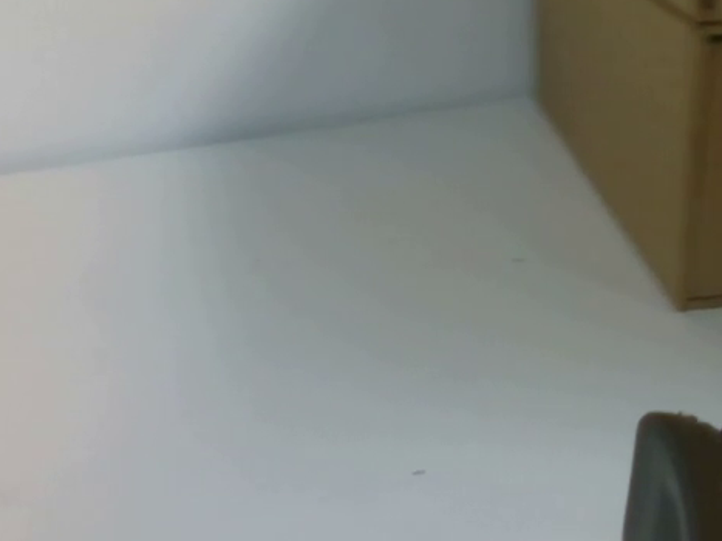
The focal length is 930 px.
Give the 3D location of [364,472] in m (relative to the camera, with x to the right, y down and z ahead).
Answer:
(0.001, 0.072, 0.333)

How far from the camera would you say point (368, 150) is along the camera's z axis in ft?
1.940

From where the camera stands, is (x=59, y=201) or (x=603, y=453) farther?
(x=59, y=201)

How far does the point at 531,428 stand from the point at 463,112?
334 millimetres

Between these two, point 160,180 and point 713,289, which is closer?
point 713,289

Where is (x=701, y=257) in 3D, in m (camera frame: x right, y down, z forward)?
(0.139, -0.005, 0.389)

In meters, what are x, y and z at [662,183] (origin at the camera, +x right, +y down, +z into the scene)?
(0.128, -0.037, 0.402)

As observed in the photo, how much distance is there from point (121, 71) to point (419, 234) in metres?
0.227

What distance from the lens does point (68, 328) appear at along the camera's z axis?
43.2cm

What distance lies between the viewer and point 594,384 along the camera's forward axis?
1.203 feet

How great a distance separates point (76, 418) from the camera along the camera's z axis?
373mm

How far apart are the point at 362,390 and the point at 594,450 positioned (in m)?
0.093

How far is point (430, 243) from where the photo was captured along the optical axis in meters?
0.478

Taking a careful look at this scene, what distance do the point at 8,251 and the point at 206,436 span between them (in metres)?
0.212

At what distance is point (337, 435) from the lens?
0.352 m

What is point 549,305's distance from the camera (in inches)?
16.47

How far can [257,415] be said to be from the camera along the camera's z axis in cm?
36.5

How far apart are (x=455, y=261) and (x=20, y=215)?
0.261 m

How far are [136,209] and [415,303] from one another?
198mm

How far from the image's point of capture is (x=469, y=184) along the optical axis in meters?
0.536

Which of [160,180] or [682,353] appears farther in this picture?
[160,180]
